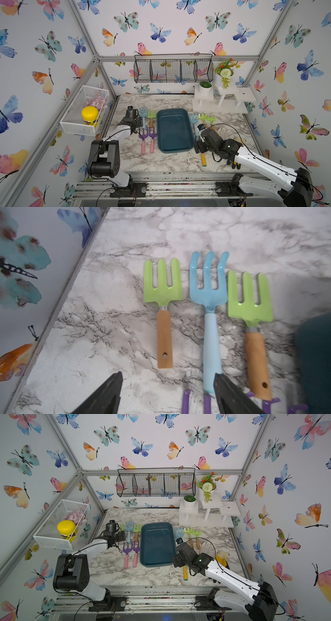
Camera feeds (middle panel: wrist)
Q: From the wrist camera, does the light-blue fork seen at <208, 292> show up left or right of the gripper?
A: right
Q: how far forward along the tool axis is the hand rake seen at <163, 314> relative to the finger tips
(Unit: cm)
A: approx. 9.7 cm
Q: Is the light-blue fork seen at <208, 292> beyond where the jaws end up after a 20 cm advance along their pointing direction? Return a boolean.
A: false
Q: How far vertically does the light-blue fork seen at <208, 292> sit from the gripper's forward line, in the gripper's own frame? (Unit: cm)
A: up: 2.6 cm
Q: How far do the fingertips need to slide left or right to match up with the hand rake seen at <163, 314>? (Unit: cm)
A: left: 0.4 cm
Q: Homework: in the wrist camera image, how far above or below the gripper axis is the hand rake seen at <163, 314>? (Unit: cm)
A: up: 0.3 cm
